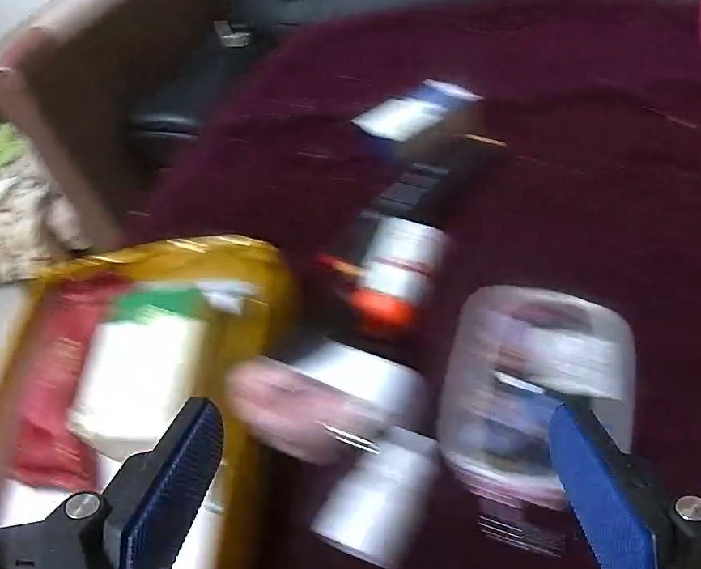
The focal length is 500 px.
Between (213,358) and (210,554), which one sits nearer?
(210,554)

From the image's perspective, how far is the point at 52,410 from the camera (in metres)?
0.286

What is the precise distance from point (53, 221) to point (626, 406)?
170.6cm

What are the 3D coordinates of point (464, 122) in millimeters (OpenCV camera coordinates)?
(87, -125, 362)

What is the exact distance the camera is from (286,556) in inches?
8.77

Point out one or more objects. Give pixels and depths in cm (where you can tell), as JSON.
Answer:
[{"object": "clear pouch", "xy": [535, 367]}, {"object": "white bottle", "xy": [373, 509], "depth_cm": 22.5}, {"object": "brown chair", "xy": [102, 68], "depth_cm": 118.0}, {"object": "blue-white box", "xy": [418, 112], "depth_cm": 36.0}, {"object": "tray", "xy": [264, 311], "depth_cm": 27.0}]

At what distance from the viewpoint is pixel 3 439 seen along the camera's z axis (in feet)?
0.920

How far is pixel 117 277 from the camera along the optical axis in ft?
1.147

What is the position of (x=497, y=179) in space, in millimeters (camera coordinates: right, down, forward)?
(104, -74, 336)

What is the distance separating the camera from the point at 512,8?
1.664ft

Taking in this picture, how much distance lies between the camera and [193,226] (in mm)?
421

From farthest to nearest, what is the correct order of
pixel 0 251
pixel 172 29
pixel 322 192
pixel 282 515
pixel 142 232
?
pixel 0 251 > pixel 172 29 > pixel 142 232 > pixel 322 192 > pixel 282 515

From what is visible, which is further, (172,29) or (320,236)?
(172,29)

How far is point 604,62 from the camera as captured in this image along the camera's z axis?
0.384m

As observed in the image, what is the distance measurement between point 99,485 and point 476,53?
49.7cm

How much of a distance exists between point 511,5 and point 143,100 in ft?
3.814

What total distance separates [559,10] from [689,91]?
21.4 centimetres

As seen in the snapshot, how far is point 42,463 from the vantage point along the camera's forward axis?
0.870 ft
